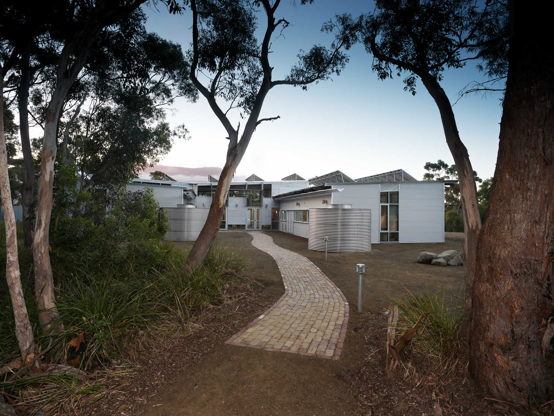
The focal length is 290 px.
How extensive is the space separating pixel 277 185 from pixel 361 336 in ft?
78.0

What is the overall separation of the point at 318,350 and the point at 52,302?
3.38 m

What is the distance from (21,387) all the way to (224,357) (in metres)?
2.04

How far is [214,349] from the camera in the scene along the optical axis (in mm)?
3976

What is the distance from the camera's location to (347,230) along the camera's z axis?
43.6ft

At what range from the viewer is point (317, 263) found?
10667mm

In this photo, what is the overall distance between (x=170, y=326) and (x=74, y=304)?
4.27ft

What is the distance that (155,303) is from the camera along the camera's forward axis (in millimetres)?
4462

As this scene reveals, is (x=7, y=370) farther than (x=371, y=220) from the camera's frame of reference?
No

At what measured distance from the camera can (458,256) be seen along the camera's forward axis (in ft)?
35.0

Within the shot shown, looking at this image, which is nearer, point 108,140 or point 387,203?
point 108,140

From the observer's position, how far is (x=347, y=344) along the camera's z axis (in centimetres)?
414

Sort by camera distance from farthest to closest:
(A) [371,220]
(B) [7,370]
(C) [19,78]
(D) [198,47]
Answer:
(A) [371,220] > (C) [19,78] > (D) [198,47] > (B) [7,370]

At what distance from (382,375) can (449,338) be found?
85cm

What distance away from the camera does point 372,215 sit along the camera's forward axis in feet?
59.1

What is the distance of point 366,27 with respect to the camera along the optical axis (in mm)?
6246

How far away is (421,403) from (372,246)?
1408 cm

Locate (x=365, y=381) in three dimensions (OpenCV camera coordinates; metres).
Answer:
(0.97, 1.91, 3.22)

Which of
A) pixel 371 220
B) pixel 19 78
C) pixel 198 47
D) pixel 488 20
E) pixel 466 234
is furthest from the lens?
pixel 371 220

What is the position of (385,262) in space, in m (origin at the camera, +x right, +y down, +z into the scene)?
(4.11, 2.06, 11.17)

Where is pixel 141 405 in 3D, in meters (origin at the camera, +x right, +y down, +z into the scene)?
(-1.32, 1.91, 2.85)

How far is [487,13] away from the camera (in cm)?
544

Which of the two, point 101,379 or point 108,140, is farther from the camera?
point 108,140
